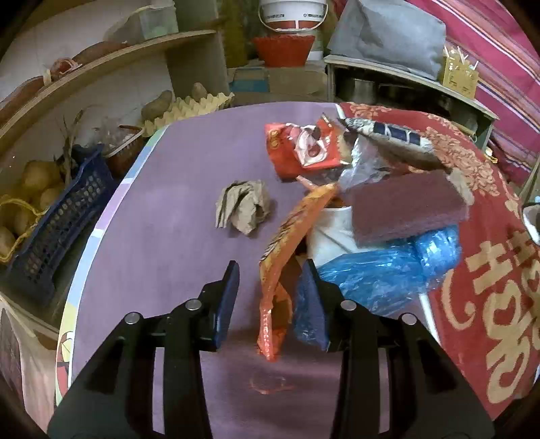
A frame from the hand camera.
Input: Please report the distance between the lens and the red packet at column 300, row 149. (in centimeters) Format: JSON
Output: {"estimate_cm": 17.9}
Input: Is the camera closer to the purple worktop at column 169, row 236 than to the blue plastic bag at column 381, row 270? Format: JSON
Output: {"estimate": false}
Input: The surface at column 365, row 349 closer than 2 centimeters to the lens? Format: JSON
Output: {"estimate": false}
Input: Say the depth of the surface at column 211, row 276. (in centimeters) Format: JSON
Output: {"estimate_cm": 16.0}
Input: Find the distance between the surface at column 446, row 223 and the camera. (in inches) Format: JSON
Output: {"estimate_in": 3.8}
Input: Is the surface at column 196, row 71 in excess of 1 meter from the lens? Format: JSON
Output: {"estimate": false}
